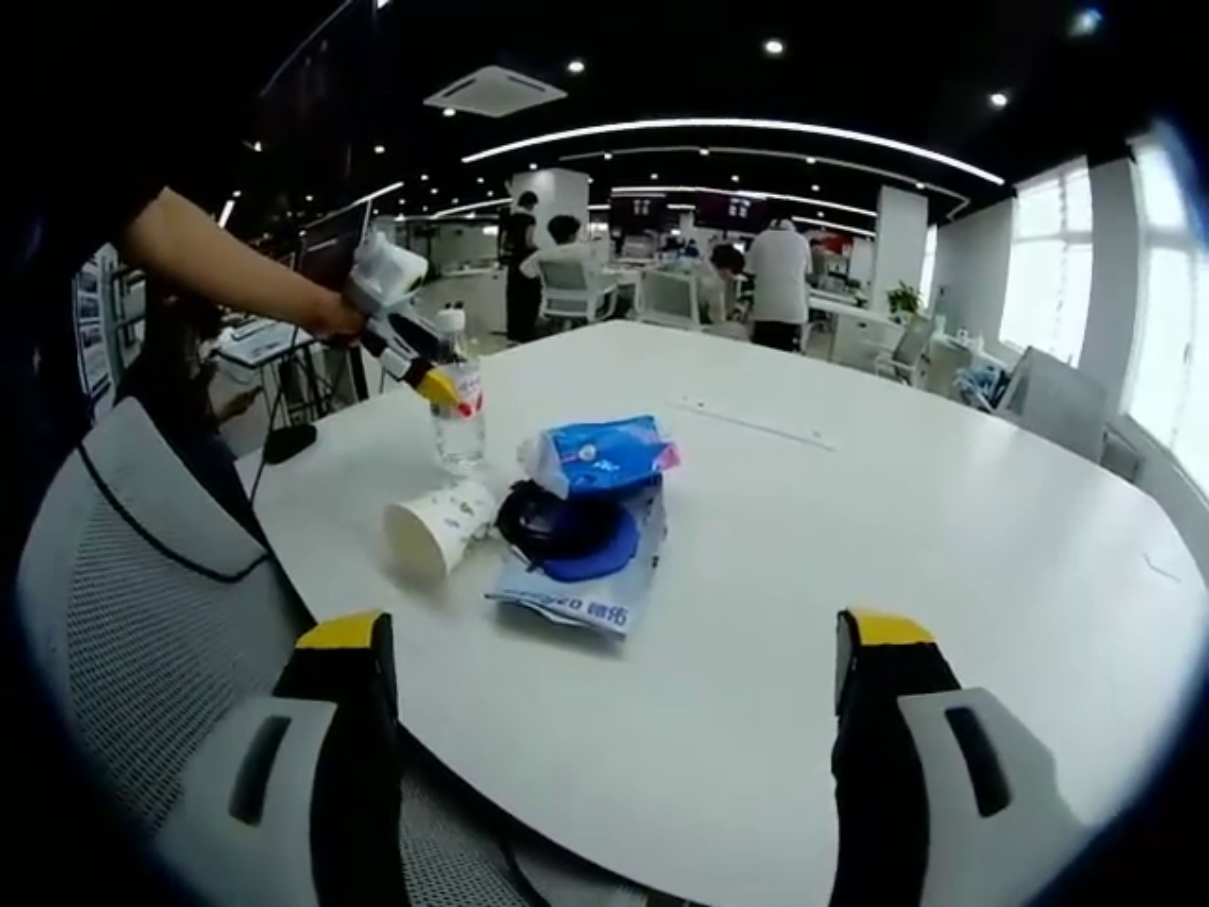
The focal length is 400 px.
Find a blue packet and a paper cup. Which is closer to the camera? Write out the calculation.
Blue packet: at (590, 458), depth: about 35.6 cm
Paper cup: at (429, 530), depth: about 26.7 cm
Comparison: 26.7 < 35.6
Closer to the camera: paper cup
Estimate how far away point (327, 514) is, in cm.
35.0
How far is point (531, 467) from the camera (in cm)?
36.6
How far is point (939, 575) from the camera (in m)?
0.29
